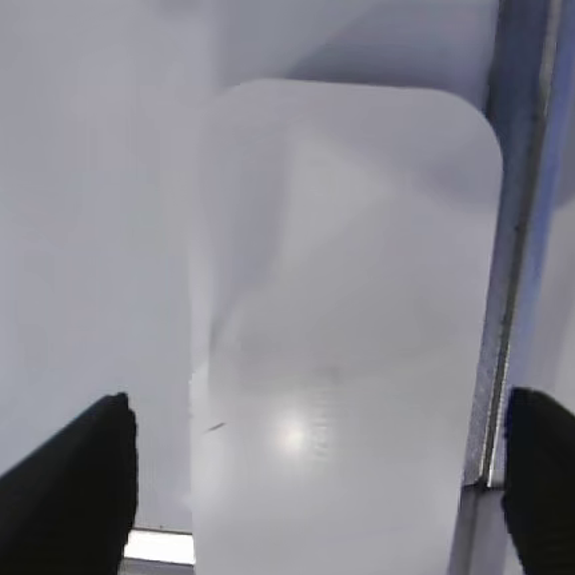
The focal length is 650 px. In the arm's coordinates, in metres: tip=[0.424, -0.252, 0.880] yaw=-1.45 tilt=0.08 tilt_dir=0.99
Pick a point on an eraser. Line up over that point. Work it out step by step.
Eraser: pixel (339, 348)
Spot straight below the gripper: (320, 383)
Error right in the image ≈ 0.004 m
Error up in the image ≈ 0.008 m
Image right, in the arm's axes = (cos(yaw), sin(yaw)) = (cos(-1.45), sin(-1.45)) = (0.121, -0.993)
Image up, in the arm's axes = (-sin(yaw), cos(yaw)) = (0.993, 0.121)
Move = error right · image right + error up · image up = 0.004 · (0.121, -0.993) + 0.008 · (0.993, 0.121) = (0.008, -0.003) m
Goal = tip + move = (0.424, -0.252) + (0.008, -0.003) = (0.432, -0.255) m
Distance to move = √(0.008² + (-0.003)²) = 0.009 m
Already lined up (within 0.02 m)? 0.009 < 0.02, so yes
